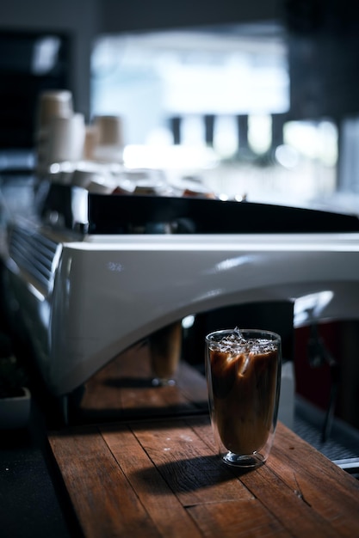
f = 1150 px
- Quick one: the glass of iced coffee @ (x=244, y=393) or the glass rim, which is bigger?
A: the glass of iced coffee B: the glass rim
- A: the glass of iced coffee
- What distance is the glass of iced coffee @ (x=244, y=393) from the camera at?
A: 1.29 m B: 0.38 m C: 2.38 m D: 0.70 m
- A: 1.29 m
- Any idea how wide the glass of iced coffee @ (x=244, y=393) is?
A: 0.02 m B: 0.05 m C: 0.08 m D: 0.03 m
- C: 0.08 m
- i need the depth for the glass rim
A: 1.35 m B: 0.79 m
- A: 1.35 m
- Between the glass rim @ (x=244, y=331) and the glass of iced coffee @ (x=244, y=393), what's the distance?
A: 0.19 m B: 0.41 m C: 0.90 m D: 0.08 m
- D: 0.08 m
